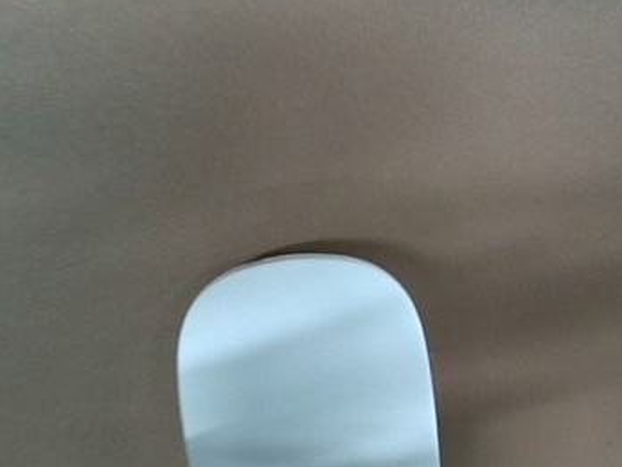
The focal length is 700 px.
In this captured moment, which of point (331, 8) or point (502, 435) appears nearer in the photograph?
point (331, 8)

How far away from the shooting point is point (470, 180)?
0.160 metres

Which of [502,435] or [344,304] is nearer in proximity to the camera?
[344,304]

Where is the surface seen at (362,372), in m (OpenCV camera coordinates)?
(0.012, 0.033, 0.165)

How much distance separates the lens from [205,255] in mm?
170

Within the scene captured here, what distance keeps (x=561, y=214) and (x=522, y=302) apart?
2.4 cm

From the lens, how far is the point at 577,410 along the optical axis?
17.9 cm

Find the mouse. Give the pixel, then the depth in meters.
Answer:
(313, 460), 0.171 meters

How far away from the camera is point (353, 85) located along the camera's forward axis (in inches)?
6.05

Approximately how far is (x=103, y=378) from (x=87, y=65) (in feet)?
0.257

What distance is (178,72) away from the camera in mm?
155

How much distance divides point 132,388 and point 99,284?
0.098ft

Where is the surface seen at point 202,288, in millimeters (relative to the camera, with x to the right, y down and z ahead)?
(-26, 13, 173)

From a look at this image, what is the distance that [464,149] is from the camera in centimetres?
15.7

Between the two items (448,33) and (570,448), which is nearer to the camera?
(448,33)

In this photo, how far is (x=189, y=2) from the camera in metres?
0.150

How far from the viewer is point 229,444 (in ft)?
0.560

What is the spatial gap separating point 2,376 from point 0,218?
0.043m
